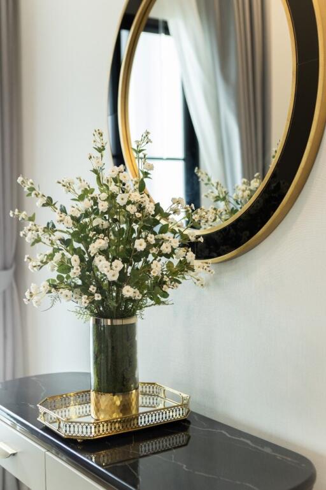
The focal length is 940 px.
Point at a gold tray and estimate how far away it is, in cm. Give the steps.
Pixel: (88, 427)
Opposite edges: (37, 418), (188, 406)
Apparent size = sqrt((188 - 37)^2 + (418 - 406)^2) = 151 px
Physical size: about 35.8 cm
Distance from the camera = focal length * physical size / apparent size = 940 * 35.8 / 151 = 222.9 cm
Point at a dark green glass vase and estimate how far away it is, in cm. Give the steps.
Pixel: (113, 367)
Opposite edges: (113, 319), (113, 417)
Apparent size = 417 - 319 = 98 px
Physical size: about 23.0 cm
Distance from the camera = focal length * physical size / apparent size = 940 * 23.0 / 98 = 220.6 cm
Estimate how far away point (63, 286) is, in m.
2.18
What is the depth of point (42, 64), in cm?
310.8
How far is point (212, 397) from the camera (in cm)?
232.5
